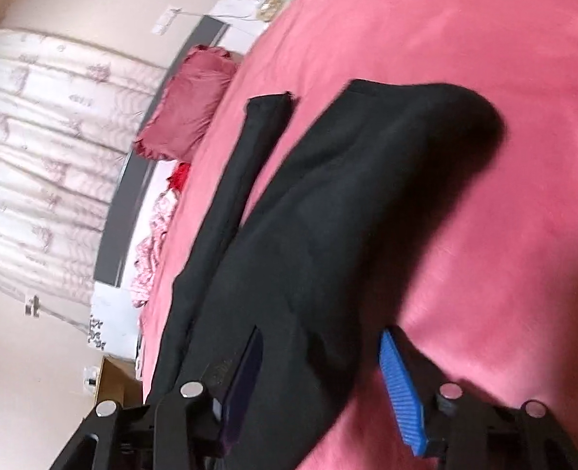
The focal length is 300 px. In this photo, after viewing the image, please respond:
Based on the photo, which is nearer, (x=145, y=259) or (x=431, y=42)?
(x=431, y=42)

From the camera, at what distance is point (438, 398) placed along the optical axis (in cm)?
6.2

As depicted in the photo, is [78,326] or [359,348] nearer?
[359,348]

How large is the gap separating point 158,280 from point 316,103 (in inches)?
38.76

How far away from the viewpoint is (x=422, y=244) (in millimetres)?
112

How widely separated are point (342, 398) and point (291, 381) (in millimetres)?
29

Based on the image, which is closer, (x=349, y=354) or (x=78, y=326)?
(x=349, y=354)

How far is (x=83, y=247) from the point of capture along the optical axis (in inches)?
65.74

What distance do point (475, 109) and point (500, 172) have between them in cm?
2.6

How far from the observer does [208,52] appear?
1.546 metres

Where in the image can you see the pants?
(343, 207)

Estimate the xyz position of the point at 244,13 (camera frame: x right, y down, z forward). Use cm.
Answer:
(-33.2, -147.4, 158.0)

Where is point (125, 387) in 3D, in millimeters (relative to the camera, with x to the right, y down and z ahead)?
(-1412, 1221, 2004)

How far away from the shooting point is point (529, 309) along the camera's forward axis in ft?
0.219

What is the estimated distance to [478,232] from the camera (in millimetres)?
91

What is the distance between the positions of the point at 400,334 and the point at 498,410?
0.048m

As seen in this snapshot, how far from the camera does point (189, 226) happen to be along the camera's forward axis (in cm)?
66.7

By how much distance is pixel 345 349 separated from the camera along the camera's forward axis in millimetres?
118
